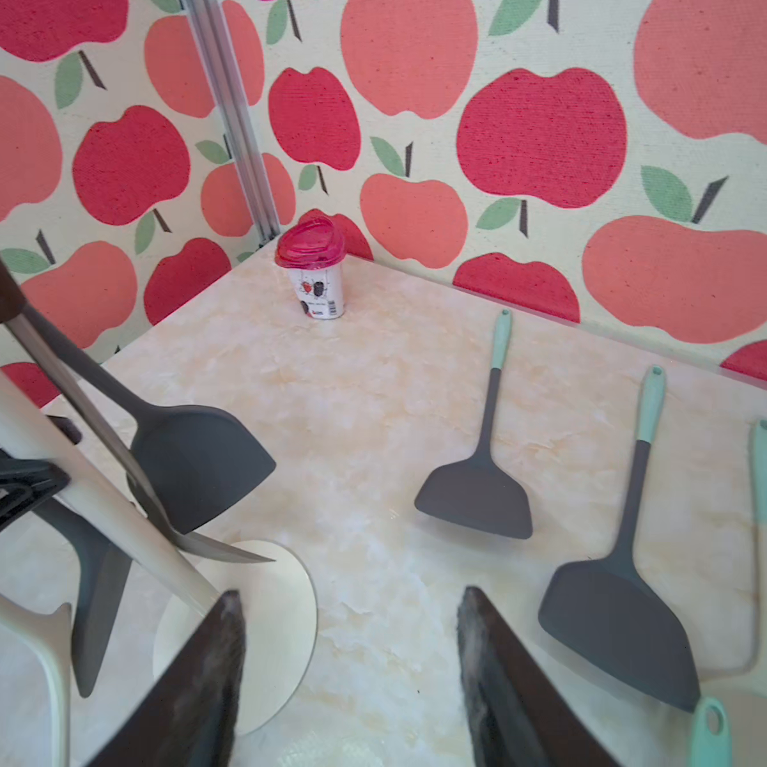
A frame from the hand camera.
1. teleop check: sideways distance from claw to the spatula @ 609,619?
Maybe 7.2 in right.
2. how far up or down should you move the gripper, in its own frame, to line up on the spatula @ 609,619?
It's 7.6 in down in the gripper's frame.
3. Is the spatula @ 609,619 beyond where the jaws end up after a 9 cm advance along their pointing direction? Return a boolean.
true
